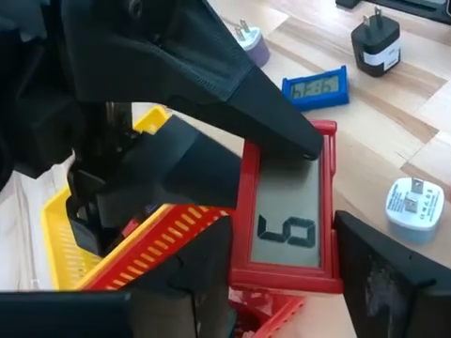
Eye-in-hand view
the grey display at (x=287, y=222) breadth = 2.1 cm
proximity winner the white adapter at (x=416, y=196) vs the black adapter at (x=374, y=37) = the white adapter
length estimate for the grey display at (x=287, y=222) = 3.6 cm
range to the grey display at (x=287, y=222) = 10.0 cm
